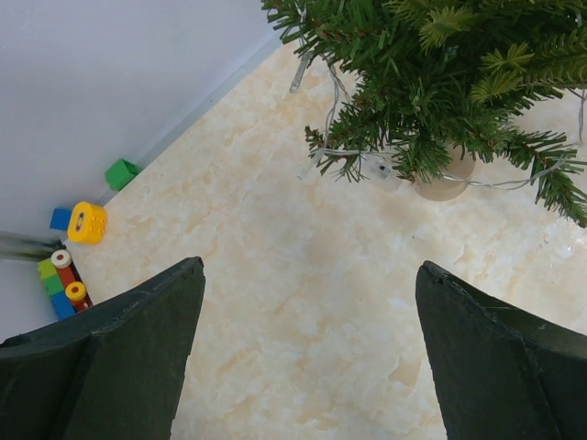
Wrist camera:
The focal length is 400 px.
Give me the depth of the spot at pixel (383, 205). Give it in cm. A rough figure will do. 49 centimetres, roughly.
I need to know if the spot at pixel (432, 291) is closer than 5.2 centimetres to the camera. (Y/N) N
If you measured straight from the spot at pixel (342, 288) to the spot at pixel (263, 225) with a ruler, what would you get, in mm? Somewhere around 137 millimetres.
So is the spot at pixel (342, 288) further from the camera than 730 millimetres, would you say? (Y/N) N
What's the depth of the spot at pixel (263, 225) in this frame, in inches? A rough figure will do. Approximately 21 inches.
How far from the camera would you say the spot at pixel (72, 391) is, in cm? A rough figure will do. Somewhere near 7 centimetres.
